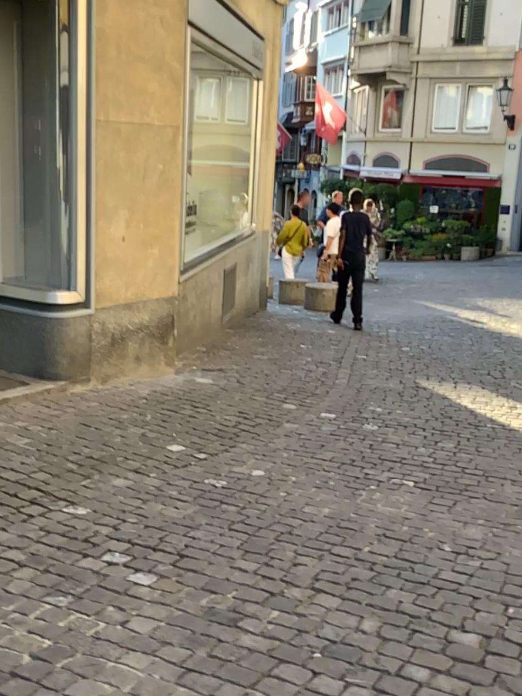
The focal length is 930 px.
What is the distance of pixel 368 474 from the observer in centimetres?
459

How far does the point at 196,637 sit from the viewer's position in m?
2.78

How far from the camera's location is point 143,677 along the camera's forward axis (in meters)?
2.51

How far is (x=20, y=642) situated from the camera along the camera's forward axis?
265 centimetres

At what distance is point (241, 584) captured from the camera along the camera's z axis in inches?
126

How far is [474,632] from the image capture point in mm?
2963

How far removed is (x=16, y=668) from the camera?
2505mm

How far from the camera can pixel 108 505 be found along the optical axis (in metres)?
3.85

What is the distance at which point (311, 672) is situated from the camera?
2.63 meters
